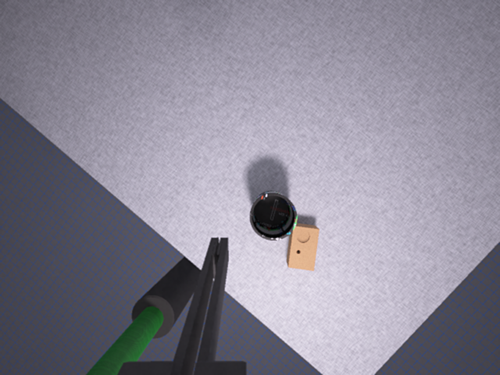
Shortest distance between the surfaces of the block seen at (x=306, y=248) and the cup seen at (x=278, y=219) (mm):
10 millimetres
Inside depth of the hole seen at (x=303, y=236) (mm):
4 millimetres
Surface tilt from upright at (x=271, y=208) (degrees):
90 deg
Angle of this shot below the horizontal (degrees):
86 deg
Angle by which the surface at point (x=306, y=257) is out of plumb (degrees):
90 deg
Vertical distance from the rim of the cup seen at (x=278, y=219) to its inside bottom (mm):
90 millimetres
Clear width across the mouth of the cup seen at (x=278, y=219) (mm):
68 millimetres
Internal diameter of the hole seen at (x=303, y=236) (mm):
24 millimetres
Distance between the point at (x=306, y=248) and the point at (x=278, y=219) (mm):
76 millimetres
